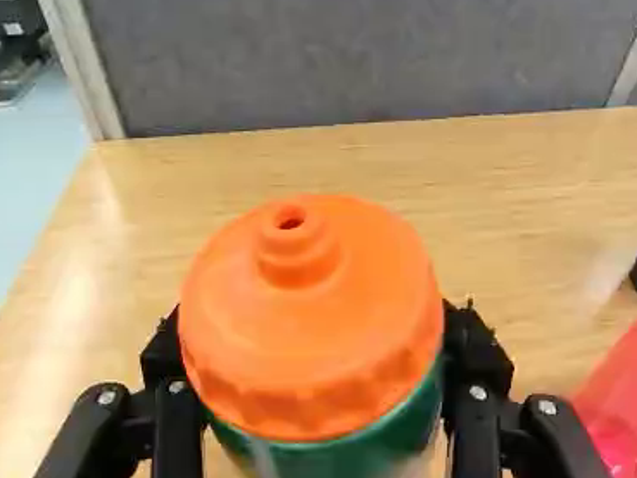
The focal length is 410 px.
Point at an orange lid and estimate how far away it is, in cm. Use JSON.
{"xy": [313, 320], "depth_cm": 9.0}
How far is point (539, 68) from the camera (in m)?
0.679
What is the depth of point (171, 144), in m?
0.594
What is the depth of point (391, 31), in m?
0.601
